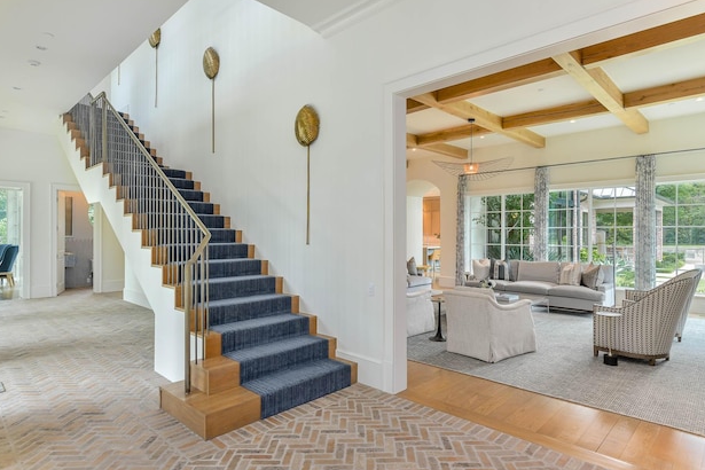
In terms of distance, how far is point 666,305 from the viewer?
428 cm

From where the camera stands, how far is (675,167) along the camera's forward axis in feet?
24.6

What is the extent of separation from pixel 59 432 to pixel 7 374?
1775 mm

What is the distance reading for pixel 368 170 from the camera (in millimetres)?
3843

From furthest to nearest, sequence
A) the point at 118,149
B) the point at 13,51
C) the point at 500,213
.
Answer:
the point at 500,213 → the point at 118,149 → the point at 13,51

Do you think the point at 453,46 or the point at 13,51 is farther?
the point at 13,51

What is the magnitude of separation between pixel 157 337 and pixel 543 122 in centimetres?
702

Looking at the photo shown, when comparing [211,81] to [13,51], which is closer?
[13,51]

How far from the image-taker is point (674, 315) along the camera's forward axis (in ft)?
14.1

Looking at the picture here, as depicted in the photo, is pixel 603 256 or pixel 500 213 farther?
pixel 500 213

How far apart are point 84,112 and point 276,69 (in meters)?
4.66

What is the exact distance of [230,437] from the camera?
288 cm

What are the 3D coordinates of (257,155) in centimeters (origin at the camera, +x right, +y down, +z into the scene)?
(-124, -104, 526)

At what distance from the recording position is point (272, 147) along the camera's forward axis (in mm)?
4991

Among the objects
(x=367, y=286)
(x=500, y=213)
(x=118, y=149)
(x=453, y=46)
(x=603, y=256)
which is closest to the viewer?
(x=453, y=46)

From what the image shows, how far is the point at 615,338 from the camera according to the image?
4.56 meters

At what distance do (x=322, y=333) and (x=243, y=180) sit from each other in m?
2.49

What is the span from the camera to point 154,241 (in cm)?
452

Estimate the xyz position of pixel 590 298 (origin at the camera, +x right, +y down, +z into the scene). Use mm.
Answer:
(4194, 1120, 7086)

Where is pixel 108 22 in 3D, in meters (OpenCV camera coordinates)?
(-2.59, -2.25, 4.27)

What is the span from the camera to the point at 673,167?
7.54m

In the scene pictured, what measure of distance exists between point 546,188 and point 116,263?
1038 centimetres

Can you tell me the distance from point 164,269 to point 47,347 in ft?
7.40
